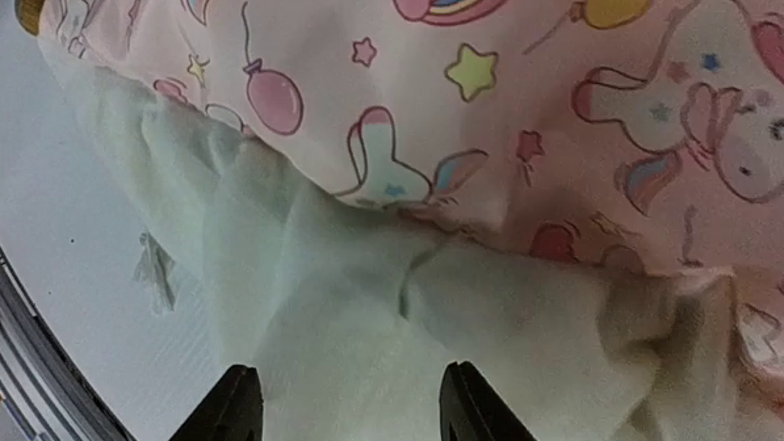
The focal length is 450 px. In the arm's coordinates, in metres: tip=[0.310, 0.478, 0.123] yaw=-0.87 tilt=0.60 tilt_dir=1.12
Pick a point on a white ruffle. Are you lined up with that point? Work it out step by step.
White ruffle: pixel (403, 327)
Spot straight below the gripper: (375, 352)
Gap right in the image ≈ 0.008 m
Gap up in the image ≈ 0.008 m
Image right, in the arm's axes = (cos(yaw), sin(yaw)) = (cos(-0.87), sin(-0.87)) = (0.645, -0.764)
Image up, in the arm's axes = (-sin(yaw), cos(yaw)) = (0.764, 0.645)
Move = gap right × image right + gap up × image up = 0.008 × (0.645, -0.764) + 0.008 × (0.764, 0.645) = (0.011, -0.001) m
Goal = tip + move = (0.310, 0.478) + (0.011, -0.001) = (0.321, 0.477) m
Distance to move = √(0.011² + (-0.001)²) = 0.011 m
Lined up (within 0.02 m)? 0.011 < 0.02, so yes
